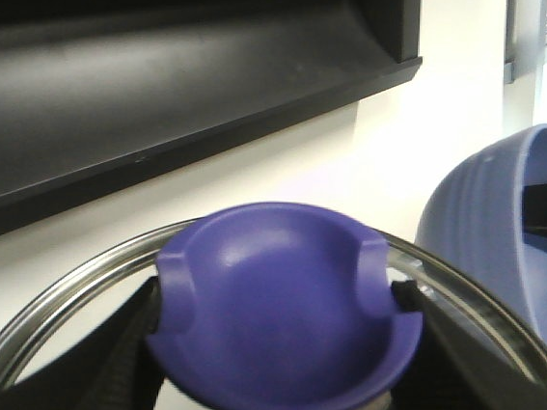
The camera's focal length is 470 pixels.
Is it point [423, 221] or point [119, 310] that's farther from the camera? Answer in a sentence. Of point [423, 221] and point [119, 310], the more distant from the viewpoint is point [423, 221].
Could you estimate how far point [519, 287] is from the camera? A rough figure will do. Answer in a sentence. The depth of point [519, 287] is 18cm.
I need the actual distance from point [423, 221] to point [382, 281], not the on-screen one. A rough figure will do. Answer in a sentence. Point [382, 281] lies at a distance from point [423, 221] of about 15cm.
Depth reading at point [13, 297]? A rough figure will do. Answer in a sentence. The photo places point [13, 297] at a depth of 32cm.
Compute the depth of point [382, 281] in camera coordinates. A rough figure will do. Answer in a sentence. Along the camera's viewing axis, point [382, 281] is 11cm out.
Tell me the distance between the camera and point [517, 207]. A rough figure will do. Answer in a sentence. Relative to the camera, point [517, 207] sits at a depth of 19cm.
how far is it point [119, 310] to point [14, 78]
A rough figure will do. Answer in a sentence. Measured in 3D, the distance from point [119, 310] to point [14, 78] is 22cm.
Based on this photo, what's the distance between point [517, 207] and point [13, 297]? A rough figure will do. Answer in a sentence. The estimated distance from point [13, 297] to point [517, 207] is 30cm.
